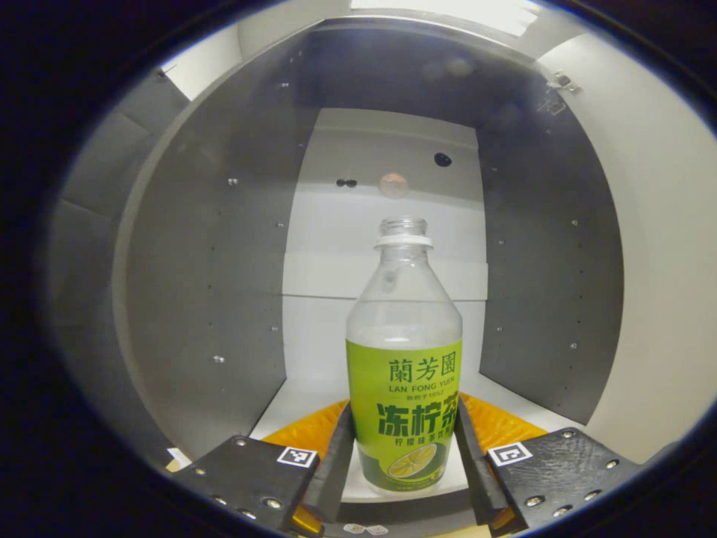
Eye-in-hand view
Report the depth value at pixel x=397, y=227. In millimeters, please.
about 113 millimeters
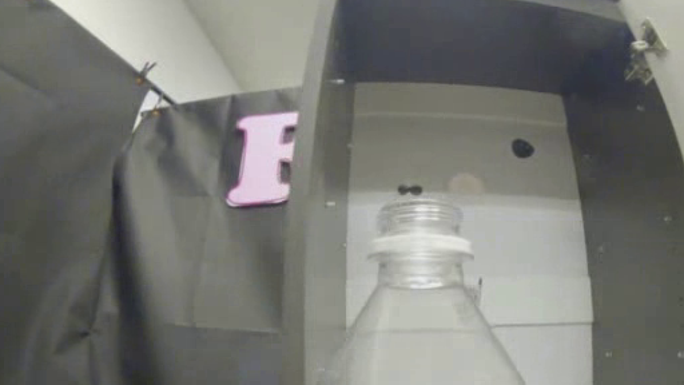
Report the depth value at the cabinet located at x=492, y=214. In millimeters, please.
about 629 millimeters
